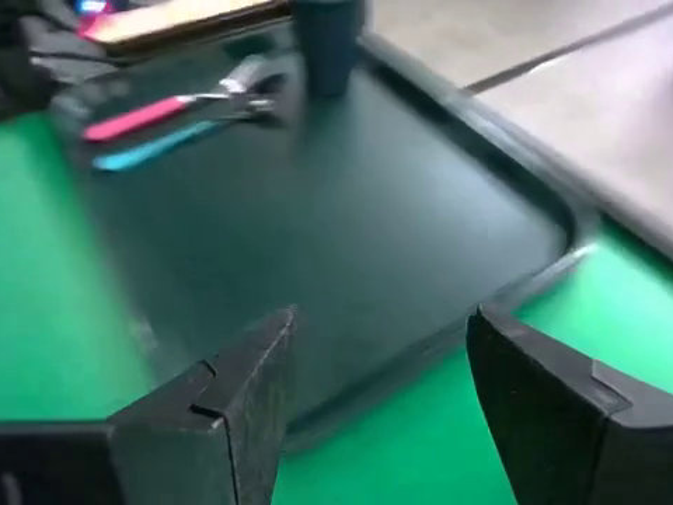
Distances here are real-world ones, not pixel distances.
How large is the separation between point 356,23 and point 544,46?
7.943 ft

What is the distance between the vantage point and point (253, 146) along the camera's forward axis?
462 millimetres

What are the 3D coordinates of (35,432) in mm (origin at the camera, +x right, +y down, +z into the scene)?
(-24, 14, 36)

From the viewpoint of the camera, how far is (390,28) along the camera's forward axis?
2589 mm

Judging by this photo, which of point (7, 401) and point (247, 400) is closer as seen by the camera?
point (247, 400)

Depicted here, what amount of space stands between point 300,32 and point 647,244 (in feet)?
1.215

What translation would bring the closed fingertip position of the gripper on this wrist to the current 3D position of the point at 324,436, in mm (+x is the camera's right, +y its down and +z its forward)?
(-21, 90, 158)

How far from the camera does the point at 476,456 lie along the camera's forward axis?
0.269 metres

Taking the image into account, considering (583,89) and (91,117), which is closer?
(91,117)

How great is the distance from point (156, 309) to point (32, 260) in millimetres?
130

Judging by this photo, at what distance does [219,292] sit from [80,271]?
12.1 centimetres

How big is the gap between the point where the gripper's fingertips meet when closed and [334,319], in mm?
224

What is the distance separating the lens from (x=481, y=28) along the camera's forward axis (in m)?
2.565

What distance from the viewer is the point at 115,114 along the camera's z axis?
50.5 centimetres

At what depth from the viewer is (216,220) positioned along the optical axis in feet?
1.303

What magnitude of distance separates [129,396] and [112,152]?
26.9cm

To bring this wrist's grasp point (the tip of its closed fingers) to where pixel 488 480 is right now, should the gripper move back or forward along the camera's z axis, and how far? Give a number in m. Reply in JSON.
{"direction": "forward", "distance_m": 0.151}

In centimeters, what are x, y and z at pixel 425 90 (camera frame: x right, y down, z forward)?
(9.5, -17.2, 47.9)

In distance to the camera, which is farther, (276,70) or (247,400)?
(276,70)

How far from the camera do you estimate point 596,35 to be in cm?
247.6

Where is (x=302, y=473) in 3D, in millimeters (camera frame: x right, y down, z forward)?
(-20, 129, 266)

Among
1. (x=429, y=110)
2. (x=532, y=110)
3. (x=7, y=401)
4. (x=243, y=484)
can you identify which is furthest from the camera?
(x=532, y=110)

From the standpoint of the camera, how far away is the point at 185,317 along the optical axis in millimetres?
335

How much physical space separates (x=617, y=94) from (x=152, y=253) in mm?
2387

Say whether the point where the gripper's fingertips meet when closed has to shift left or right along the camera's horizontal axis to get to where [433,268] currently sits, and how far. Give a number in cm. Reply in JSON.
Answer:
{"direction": "right", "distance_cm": 6.3}

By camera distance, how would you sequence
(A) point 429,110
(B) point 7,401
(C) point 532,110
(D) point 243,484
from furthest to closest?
(C) point 532,110 > (A) point 429,110 > (B) point 7,401 > (D) point 243,484

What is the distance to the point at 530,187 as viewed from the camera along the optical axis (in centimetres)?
39.7
